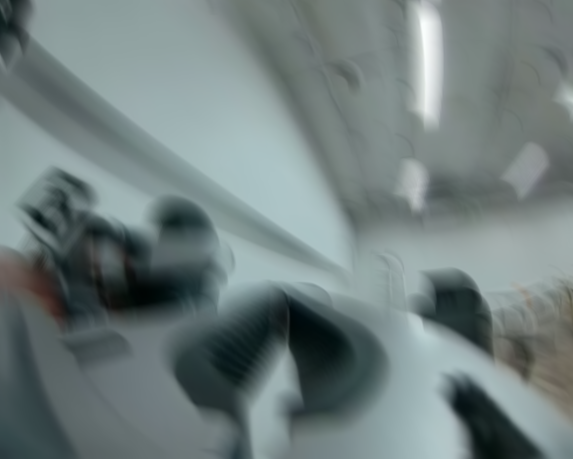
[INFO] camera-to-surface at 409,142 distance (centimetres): 263.1
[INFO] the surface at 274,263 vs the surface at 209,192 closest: surface at 209,192
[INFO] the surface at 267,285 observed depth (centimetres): 145.3
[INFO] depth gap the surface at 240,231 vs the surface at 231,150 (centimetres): 30.8
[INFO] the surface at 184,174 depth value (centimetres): 71.5
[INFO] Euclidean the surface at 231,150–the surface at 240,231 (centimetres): 55.0
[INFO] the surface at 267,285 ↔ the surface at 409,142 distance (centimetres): 339.5
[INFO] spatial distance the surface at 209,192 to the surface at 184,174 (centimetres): 17.5
